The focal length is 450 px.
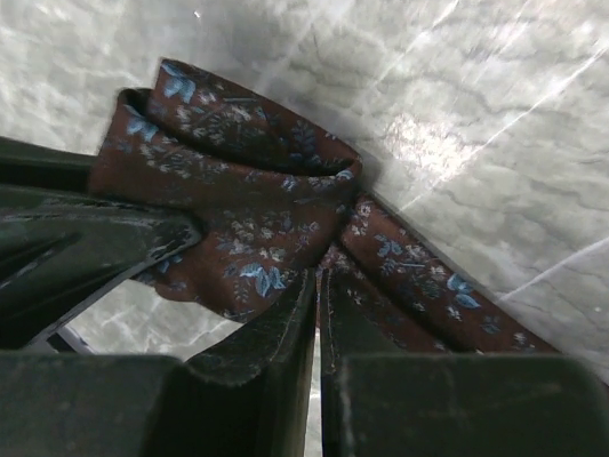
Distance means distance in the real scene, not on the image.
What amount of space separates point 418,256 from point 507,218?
0.094 ft

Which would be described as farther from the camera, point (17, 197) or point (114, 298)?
point (114, 298)

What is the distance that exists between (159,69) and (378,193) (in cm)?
7.4

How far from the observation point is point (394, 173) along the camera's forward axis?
14.0 cm

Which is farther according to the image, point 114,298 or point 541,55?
point 114,298

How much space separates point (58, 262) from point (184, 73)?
0.071 meters

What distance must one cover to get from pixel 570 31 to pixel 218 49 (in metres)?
0.115

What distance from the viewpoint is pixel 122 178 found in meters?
0.133

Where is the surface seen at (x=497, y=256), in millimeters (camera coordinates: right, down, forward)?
(57, 8, 129)

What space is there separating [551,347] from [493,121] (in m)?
0.068

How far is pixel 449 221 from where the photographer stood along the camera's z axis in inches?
5.28

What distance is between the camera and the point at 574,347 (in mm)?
124

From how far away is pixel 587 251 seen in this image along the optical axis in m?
0.114

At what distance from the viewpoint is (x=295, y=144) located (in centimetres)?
13.4

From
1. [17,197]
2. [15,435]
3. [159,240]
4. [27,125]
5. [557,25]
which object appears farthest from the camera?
[27,125]

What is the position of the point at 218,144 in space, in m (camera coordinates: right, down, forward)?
(-0.024, -0.023, 0.126)

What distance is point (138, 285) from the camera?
0.250 meters

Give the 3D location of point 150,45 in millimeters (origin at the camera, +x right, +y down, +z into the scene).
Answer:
(-62, -74, 185)

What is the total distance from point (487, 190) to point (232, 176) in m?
0.073

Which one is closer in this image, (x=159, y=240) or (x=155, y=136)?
(x=155, y=136)

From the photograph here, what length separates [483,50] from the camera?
0.114 m

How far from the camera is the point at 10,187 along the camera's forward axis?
12.3cm

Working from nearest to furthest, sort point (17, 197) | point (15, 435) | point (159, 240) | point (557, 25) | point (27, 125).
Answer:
point (15, 435)
point (557, 25)
point (17, 197)
point (159, 240)
point (27, 125)
